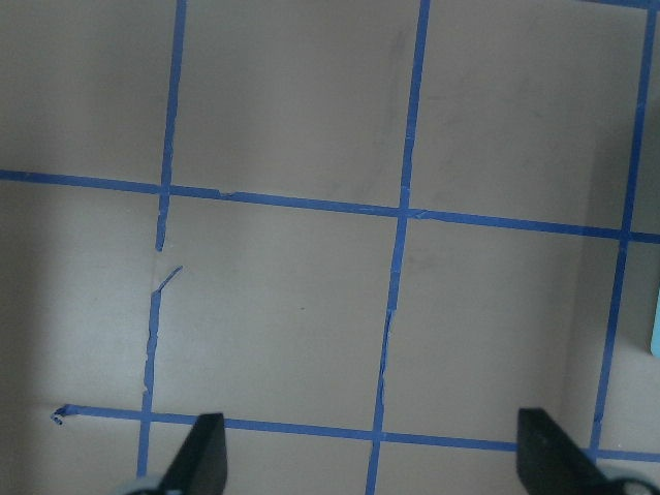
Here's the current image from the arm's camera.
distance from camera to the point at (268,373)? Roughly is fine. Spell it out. fifty-one centimetres
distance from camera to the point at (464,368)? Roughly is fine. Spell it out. fifty-one centimetres
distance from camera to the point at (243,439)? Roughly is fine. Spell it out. fifty-one centimetres
